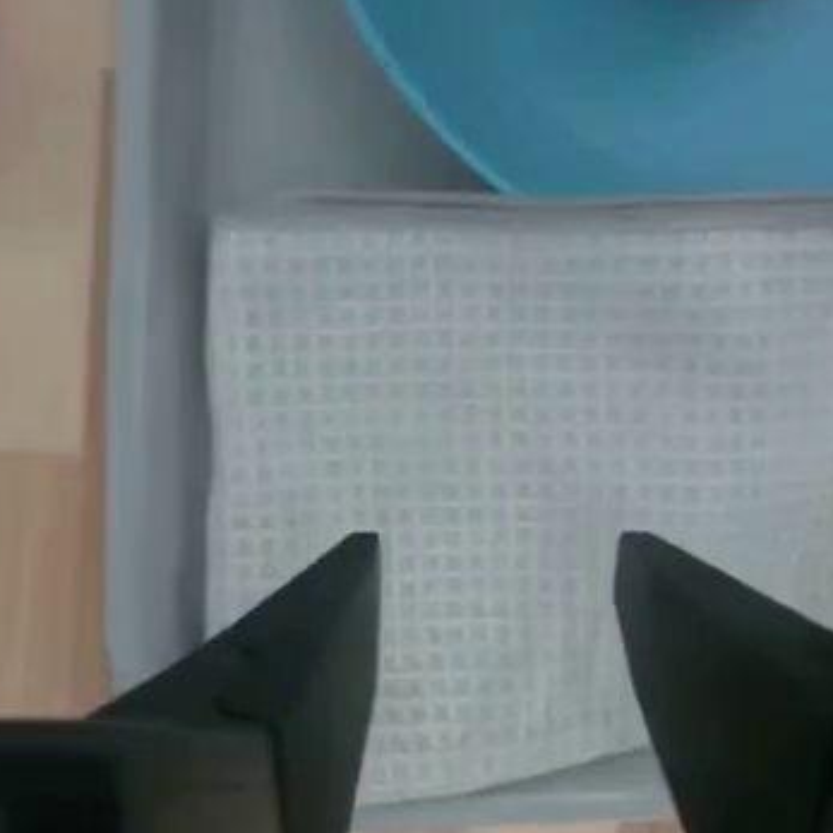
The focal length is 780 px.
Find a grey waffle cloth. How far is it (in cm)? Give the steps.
Location: (567, 447)
Opposite edges: (579, 765), (581, 203)
Size in pixels = √((581 − 579)² + (765 − 203)²) = 562 px
Real size ≈ 16.0 cm
Distance from the camera = focal length × real size / size in pixels = 780 × 16.0 / 562 = 22.2 cm
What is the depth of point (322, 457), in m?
0.228
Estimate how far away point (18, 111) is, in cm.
21.8
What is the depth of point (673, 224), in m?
0.212
